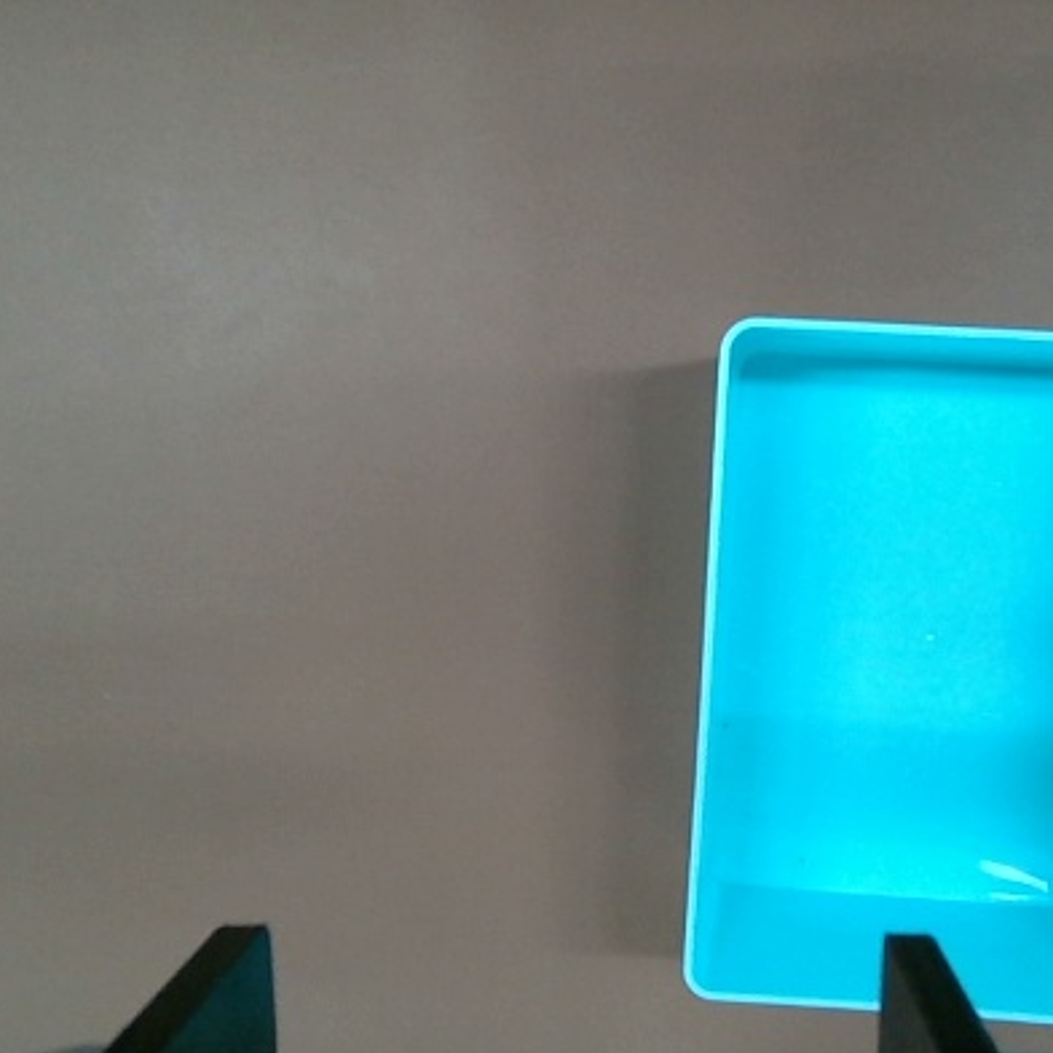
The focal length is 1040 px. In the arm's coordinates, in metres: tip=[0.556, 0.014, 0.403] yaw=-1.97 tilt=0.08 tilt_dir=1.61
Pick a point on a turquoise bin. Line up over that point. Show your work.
Turquoise bin: pixel (990, 539)
Spot straight below the gripper: (685, 575)
Gap right in the image ~ 0.161 m
Gap up in the image ~ 0.018 m
Image right, in the arm's axes = (cos(yaw), sin(yaw)) = (cos(-1.97), sin(-1.97)) = (-0.389, -0.921)
Image up, in the arm's axes = (-sin(yaw), cos(yaw)) = (0.921, -0.389)
Move = gap right * image right + gap up * image up = 0.161 * (-0.389, -0.921) + 0.018 * (0.921, -0.389) = (-0.046, -0.155) m
New position = tip + move = (0.556, 0.014) + (-0.046, -0.155) = (0.510, -0.141) m
Length of the move = sqrt((-0.046)**2 + (-0.155)**2) = 0.162 m
Lined up before moving (within 0.02 m)? 0.162 >= 0.02, so no
